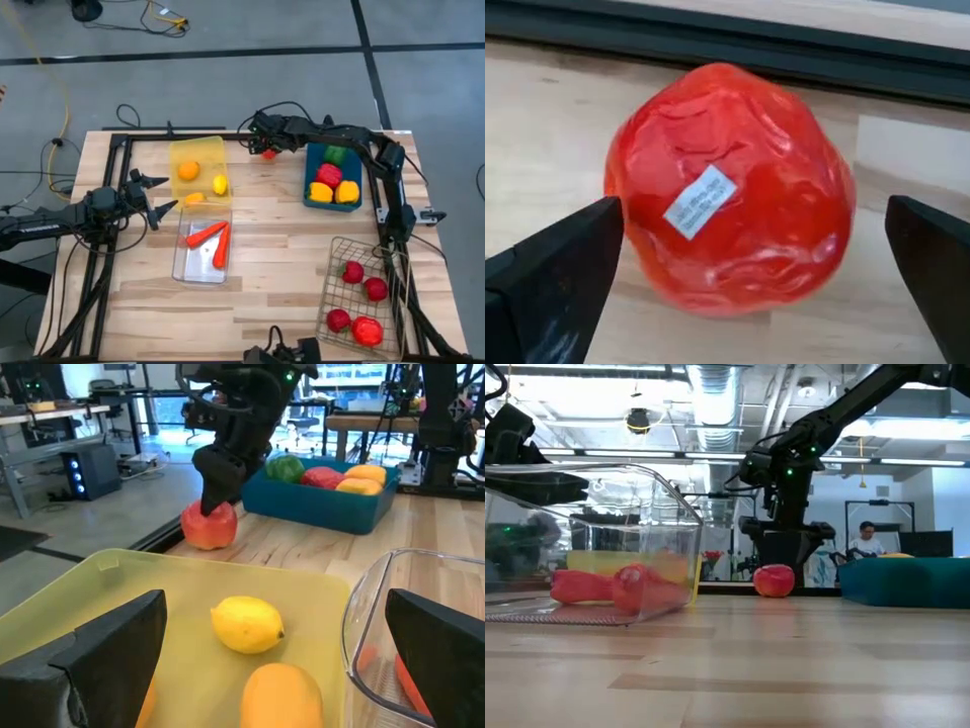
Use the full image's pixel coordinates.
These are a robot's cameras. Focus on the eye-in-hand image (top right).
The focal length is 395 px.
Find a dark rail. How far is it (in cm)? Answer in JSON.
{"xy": [714, 18], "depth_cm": 16.1}
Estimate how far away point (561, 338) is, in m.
0.07
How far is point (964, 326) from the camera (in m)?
0.08
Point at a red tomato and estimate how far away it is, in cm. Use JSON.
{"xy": [734, 188], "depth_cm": 10.5}
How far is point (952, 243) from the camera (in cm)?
8.0
